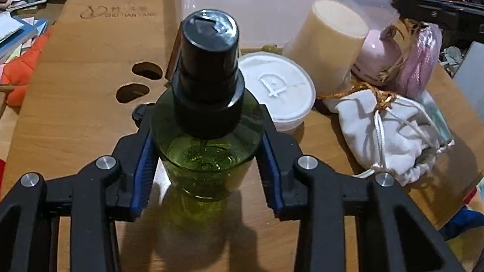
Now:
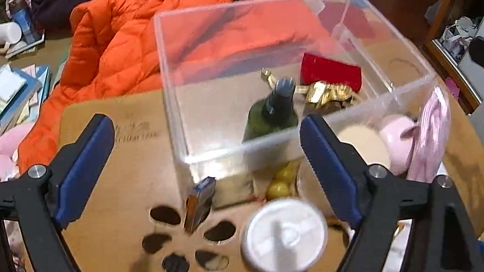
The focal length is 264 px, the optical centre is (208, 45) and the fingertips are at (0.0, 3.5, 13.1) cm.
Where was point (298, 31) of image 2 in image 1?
out of view
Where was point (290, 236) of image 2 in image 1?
[277, 84]
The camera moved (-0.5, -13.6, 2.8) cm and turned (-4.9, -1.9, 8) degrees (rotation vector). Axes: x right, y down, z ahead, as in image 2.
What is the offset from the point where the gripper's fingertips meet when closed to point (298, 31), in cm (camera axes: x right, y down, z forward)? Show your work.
In image 1: out of view, so can't triangulate
Estimated depth: about 33.2 cm
Right of the camera: about 11.8 cm
Down from the camera: about -1.9 cm
From the fingertips = (right, down, depth) - fingertips = (11.8, -1.9, 33.2) - (0.0, 3.5, 13.1) = (11.8, -5.4, 20.1) cm
Between the fingers? no
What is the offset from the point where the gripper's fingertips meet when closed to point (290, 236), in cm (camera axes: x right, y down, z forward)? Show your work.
In image 1: (277, 84)
Lens distortion: too large to triangulate
Estimated depth: about 14.9 cm
Right of the camera: about 6.0 cm
Down from the camera: about 14.0 cm
From the fingertips = (right, down, depth) - fingertips = (6.0, 14.0, 14.9) - (0.0, 3.5, 13.1) = (6.0, 10.5, 1.8) cm
Between the fingers? no
